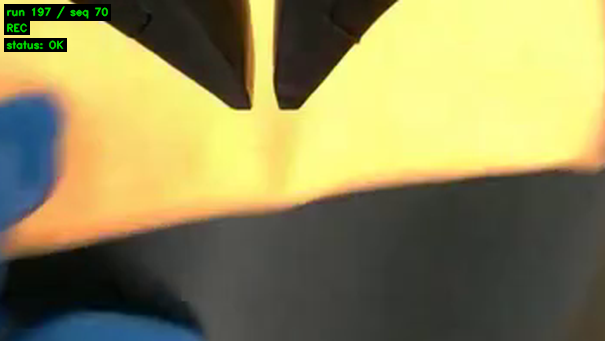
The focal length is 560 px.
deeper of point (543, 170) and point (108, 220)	Point (543, 170).
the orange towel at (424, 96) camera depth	9.4 in.
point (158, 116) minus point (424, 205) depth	-1.8 in.
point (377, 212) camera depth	10.2 in.
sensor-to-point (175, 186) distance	9.0 in.
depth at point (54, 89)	8.0 in.
